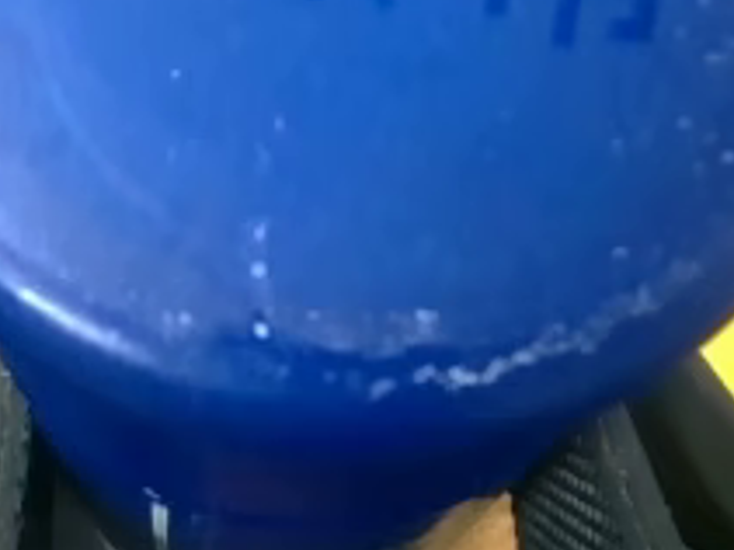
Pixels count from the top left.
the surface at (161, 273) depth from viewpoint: 6cm
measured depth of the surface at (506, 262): 7cm
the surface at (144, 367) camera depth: 6cm
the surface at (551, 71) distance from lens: 7cm
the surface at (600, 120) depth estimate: 7cm
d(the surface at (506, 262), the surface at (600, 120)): 1cm
